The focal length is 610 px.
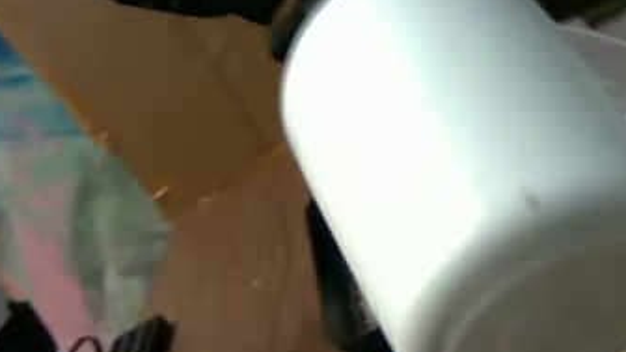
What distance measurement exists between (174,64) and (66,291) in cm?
54.5

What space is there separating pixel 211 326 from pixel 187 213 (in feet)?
1.480

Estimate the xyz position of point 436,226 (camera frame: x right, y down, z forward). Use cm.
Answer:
(2.2, 0.9, 10.3)

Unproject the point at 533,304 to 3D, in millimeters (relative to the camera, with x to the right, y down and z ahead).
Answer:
(39, 23, 102)

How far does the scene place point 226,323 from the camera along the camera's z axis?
0.640 meters

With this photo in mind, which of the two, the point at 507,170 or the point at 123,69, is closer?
the point at 507,170

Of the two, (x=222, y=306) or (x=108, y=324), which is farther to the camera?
(x=108, y=324)

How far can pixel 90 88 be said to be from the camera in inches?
41.53

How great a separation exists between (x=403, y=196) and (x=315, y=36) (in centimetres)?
5.2

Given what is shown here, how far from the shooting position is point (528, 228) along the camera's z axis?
0.310 ft

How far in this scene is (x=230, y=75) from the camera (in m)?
1.018

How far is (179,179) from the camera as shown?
1.116 meters

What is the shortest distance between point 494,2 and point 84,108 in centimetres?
102.8

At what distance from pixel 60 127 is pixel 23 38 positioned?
0.849ft

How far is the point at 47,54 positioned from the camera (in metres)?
1.035

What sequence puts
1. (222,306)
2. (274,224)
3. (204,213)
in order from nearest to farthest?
(222,306) → (274,224) → (204,213)

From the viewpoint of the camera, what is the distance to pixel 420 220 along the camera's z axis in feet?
0.349

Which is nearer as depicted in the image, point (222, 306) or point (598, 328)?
point (598, 328)

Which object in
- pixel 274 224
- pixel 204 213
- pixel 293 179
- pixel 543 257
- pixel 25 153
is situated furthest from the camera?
pixel 25 153

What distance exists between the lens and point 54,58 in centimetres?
103.7

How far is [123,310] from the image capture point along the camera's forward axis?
4.268ft

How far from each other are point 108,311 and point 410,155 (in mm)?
1286

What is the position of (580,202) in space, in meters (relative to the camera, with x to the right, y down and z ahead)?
(0.044, 0.004, 0.094)
